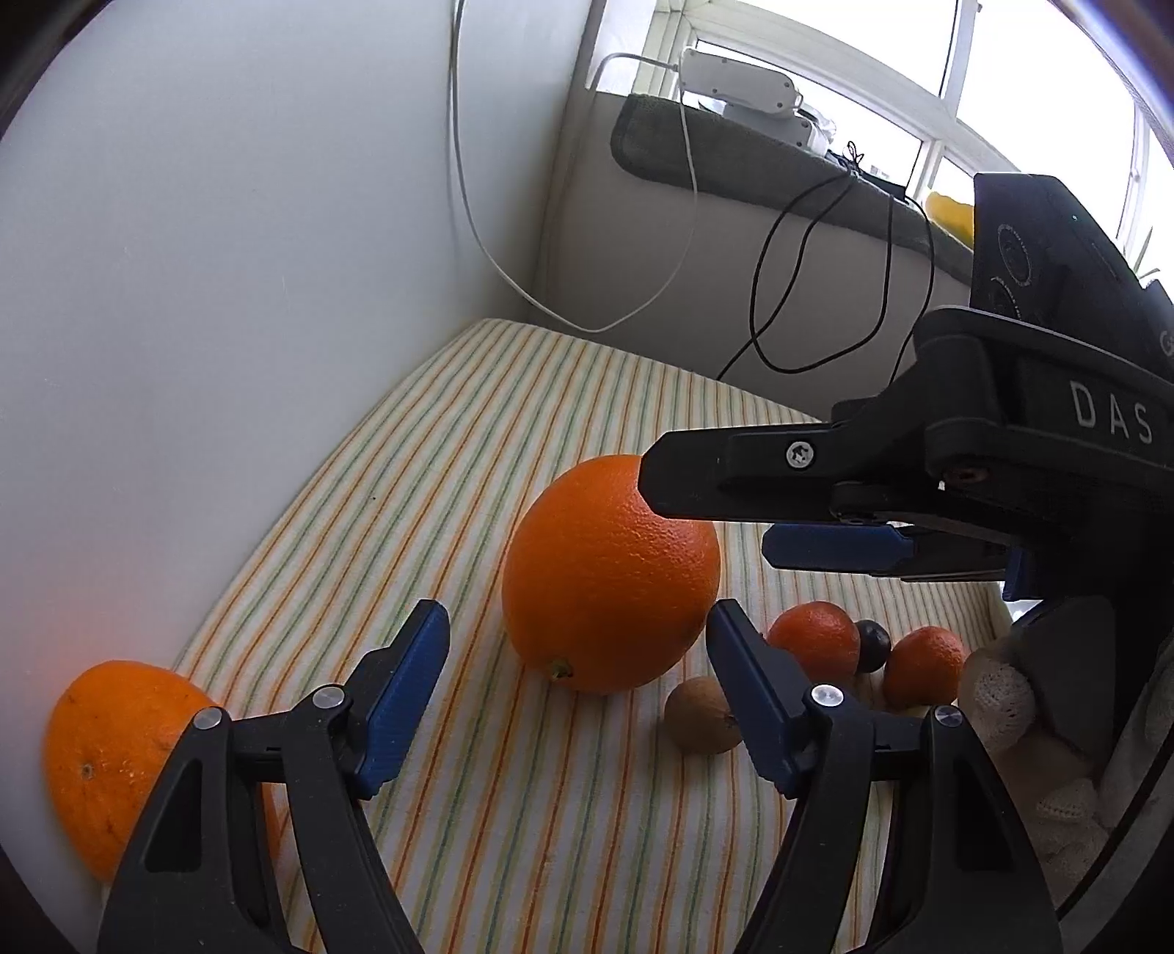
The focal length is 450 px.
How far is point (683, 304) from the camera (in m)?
0.390
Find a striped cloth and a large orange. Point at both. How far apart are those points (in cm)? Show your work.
Striped cloth: pixel (544, 820), depth ≈ 10.0 cm
Large orange: pixel (609, 588), depth ≈ 10.6 cm
Offset across the image ≈ 7.0 cm
Depth offset = 10.6 - 10.0 = 0.6 cm
Straight-line distance = sqrt(offset across the image^2 + depth offset^2) = sqrt(7.0^2 + 0.6^2) = 7.0 cm
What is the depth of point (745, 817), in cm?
10.6
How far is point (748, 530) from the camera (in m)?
0.200
